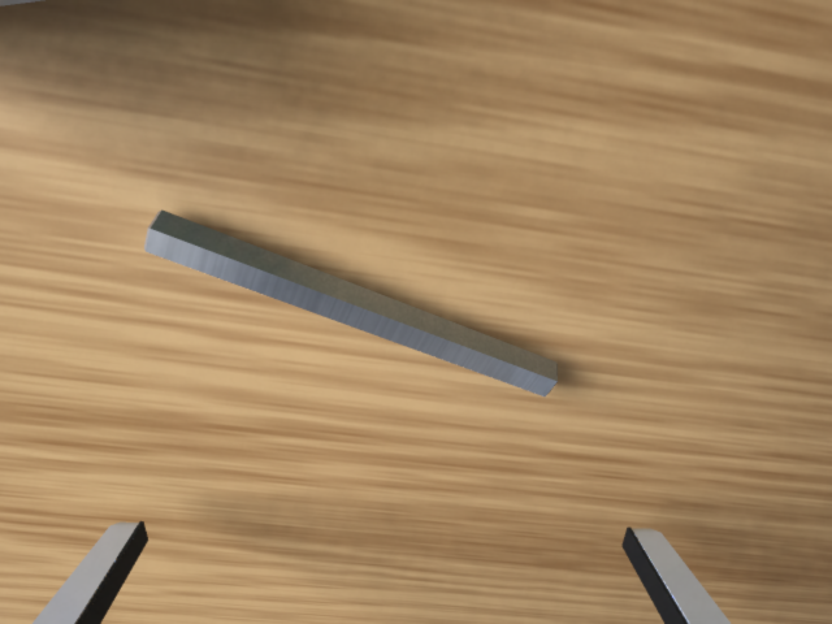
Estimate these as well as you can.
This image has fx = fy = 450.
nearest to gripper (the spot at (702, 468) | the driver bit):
The driver bit.
